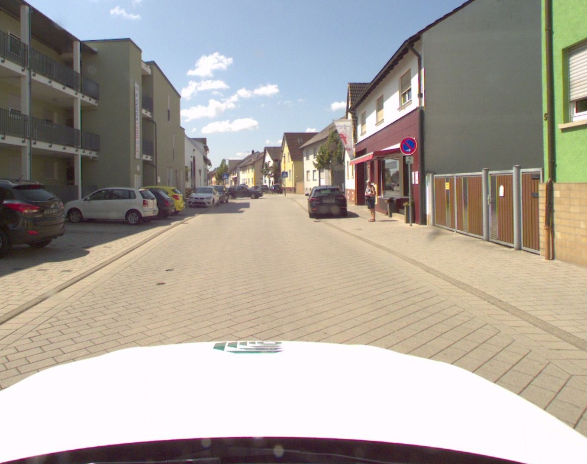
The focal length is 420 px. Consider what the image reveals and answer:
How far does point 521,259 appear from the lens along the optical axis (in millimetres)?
8365

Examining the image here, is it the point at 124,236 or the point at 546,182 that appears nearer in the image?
the point at 546,182

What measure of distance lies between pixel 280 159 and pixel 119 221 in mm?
56766

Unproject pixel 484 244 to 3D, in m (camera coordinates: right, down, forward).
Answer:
(4.26, 0.24, 10.31)

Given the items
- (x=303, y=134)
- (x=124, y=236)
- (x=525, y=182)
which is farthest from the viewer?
(x=303, y=134)

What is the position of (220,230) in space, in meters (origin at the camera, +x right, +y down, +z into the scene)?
(-2.49, -0.04, 13.75)

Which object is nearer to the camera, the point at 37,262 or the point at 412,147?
the point at 37,262

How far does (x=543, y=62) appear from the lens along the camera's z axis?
26.9 ft

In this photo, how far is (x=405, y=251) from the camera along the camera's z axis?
31.8ft

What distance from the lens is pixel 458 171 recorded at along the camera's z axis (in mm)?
15037

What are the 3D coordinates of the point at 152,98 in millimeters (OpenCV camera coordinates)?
(-10059, -9254, 27872)

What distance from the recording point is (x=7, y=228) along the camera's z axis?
804 centimetres

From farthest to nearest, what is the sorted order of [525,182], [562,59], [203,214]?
1. [203,214]
2. [525,182]
3. [562,59]

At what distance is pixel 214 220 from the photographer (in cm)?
1817

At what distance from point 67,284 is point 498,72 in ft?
48.2

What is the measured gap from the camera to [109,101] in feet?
76.7

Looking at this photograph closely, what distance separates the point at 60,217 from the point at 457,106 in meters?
12.9

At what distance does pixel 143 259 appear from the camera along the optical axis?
334 inches

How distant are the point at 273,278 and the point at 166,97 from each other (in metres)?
28.4

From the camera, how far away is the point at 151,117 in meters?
28.0

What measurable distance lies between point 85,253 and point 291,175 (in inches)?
2302

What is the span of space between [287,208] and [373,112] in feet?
25.7

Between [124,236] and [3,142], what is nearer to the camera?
[124,236]
